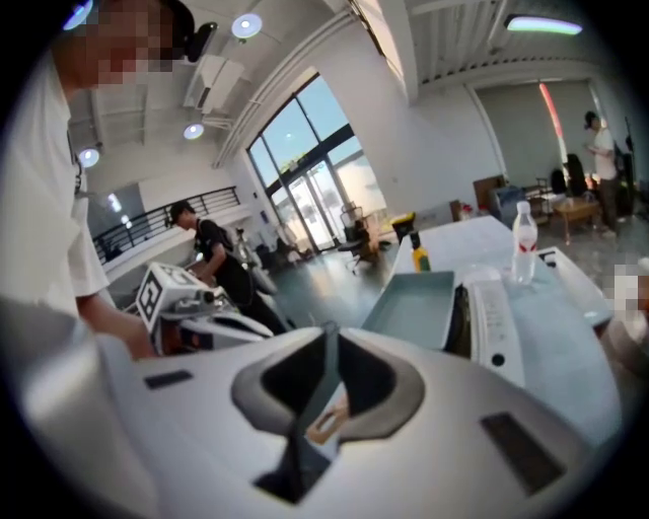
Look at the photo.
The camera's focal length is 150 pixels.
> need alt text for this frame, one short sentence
Fisheye view of a bright, high-ceilinged workspace with several people and a table at right.
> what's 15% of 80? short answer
12
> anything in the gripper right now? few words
nothing clearly held
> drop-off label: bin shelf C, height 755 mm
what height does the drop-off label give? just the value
755 mm
> Which object lies further away from the lens, the spot at pixel (378, 251) or the pan at (415, 305)?
spot at pixel (378, 251)
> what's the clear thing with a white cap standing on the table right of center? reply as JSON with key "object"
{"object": "plastic bottle"}
